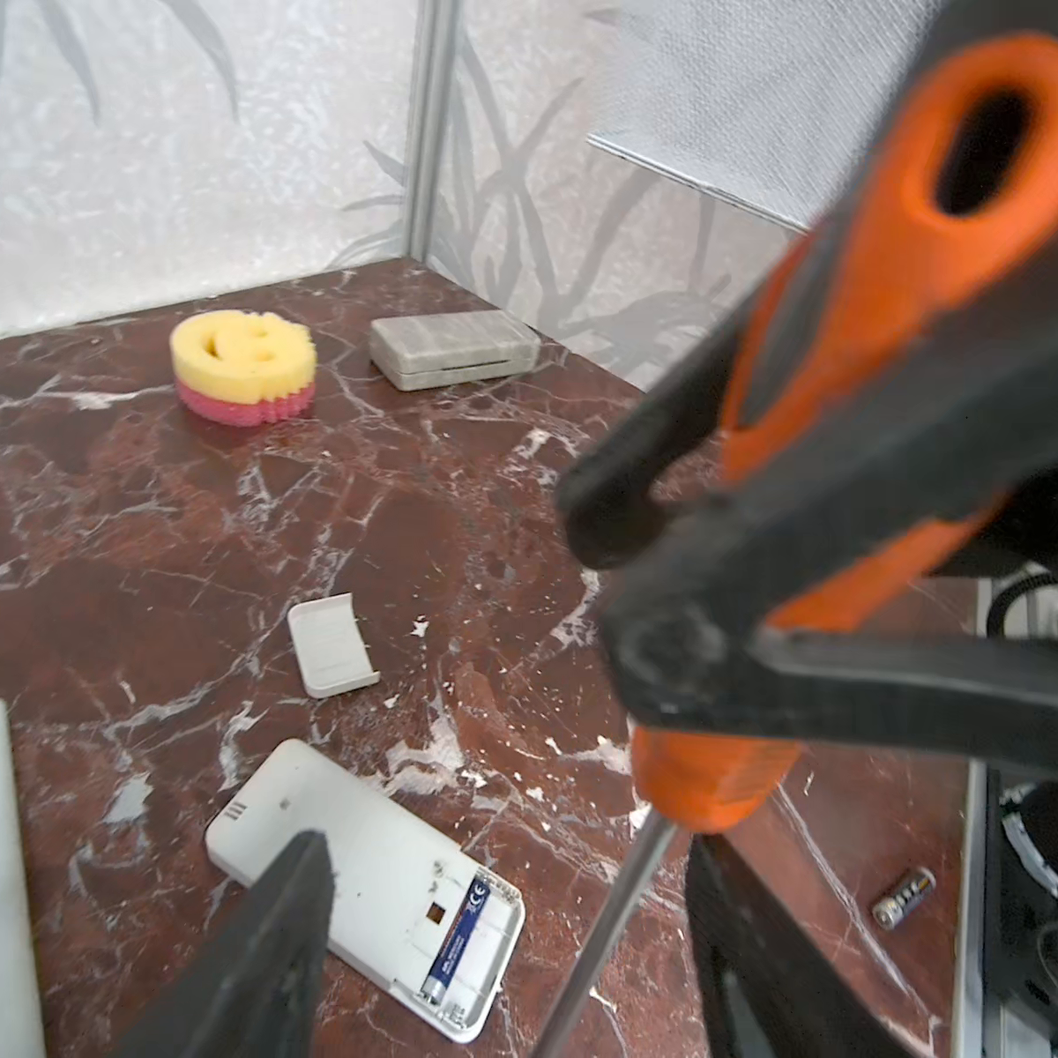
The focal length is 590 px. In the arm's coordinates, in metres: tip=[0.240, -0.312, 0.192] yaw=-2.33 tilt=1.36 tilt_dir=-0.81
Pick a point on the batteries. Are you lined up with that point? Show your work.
Batteries: at (458, 944)
Going straight down, the gripper lands at: (504, 870)
Error right in the image ≈ 0.021 m (as if seen from straight overhead; perspective puts the point's pixel left of the landing spot)
Error up in the image ≈ 0.045 m (as if seen from straight overhead; perspective puts the point's pixel below the landing spot)
Image right, in the arm's axes = (cos(yaw), sin(yaw)) = (cos(-2.33), sin(-2.33)) = (-0.688, -0.725)
Image up, in the arm's axes = (-sin(yaw), cos(yaw)) = (0.725, -0.688)
Move = error right × image right + error up × image up = 0.021 × (-0.688, -0.725) + 0.045 × (0.725, -0.688) = (0.018, -0.046) m
Goal = tip + move = (0.240, -0.312) + (0.018, -0.046) = (0.258, -0.358) m
Length of the move = √(0.018² + (-0.046)²) = 0.049 m
Lined up (within 0.02 m)? 0.049 ≥ 0.02, so no
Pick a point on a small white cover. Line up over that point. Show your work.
Small white cover: at (332, 646)
Going straight down, the gripper lands at: (504, 870)
Error right in the image ≈ -0.056 m
Error up in the image ≈ 0.174 m
Image right, in the arm's axes = (cos(yaw), sin(yaw)) = (cos(-2.33), sin(-2.33)) = (-0.688, -0.725)
Image up, in the arm's axes = (-sin(yaw), cos(yaw)) = (0.725, -0.688)
Move = error right × image right + error up × image up = -0.056 × (-0.688, -0.725) + 0.174 × (0.725, -0.688) = (0.165, -0.079) m
Goal = tip + move = (0.240, -0.312) + (0.165, -0.079) = (0.405, -0.391) m
Length of the move = √(0.165² + (-0.079)²) = 0.183 m
Lined up to begin with (within 0.02 m)? 0.183 ≥ 0.02, so no
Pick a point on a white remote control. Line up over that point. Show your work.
White remote control: at (372, 880)
Going straight down, the gripper lands at: (504, 870)
Error right in the image ≈ -0.016 m
Error up in the image ≈ 0.062 m
Image right, in the arm's axes = (cos(yaw), sin(yaw)) = (cos(-2.33), sin(-2.33)) = (-0.688, -0.725)
Image up, in the arm's axes = (-sin(yaw), cos(yaw)) = (0.725, -0.688)
Move = error right × image right + error up × image up = -0.016 × (-0.688, -0.725) + 0.062 × (0.725, -0.688) = (0.056, -0.031) m
Goal = tip + move = (0.240, -0.312) + (0.056, -0.031) = (0.296, -0.343) m
Length of the move = √(0.056² + (-0.031)²) = 0.064 m
Lined up to begin with (within 0.02 m)? 0.064 ≥ 0.02, so no
